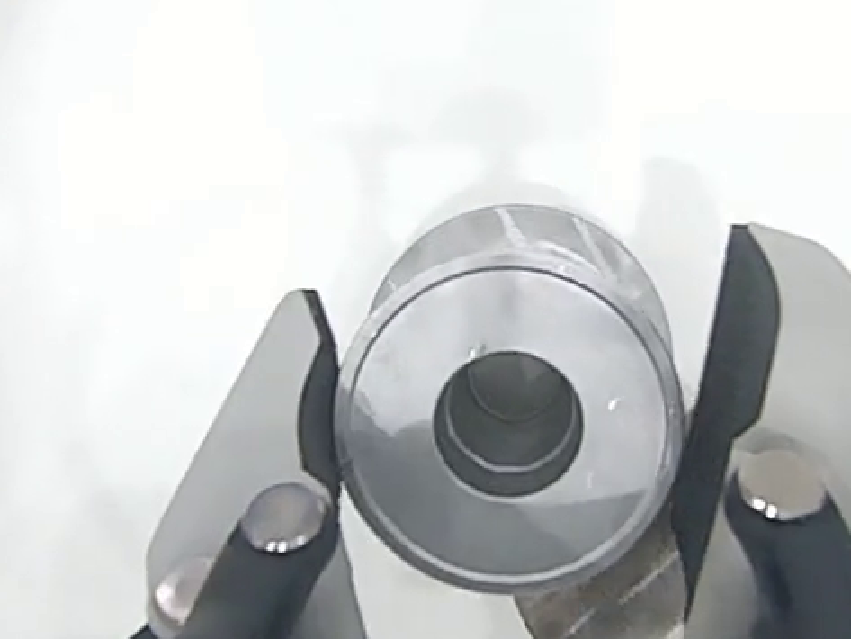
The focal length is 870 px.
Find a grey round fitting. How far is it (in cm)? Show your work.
Pixel: (506, 398)
Endpoints: (472, 211), (540, 587)
Size in the image = sqrt((540 - 472)**2 + (587 - 211)**2) = 382 px
True size ~ 5.2 cm
Depth = focal length * true size / size in the image = 870 * 5.2 / 382 = 11.8 cm
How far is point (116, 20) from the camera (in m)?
0.171
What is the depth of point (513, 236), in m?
0.114
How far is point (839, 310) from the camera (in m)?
0.102
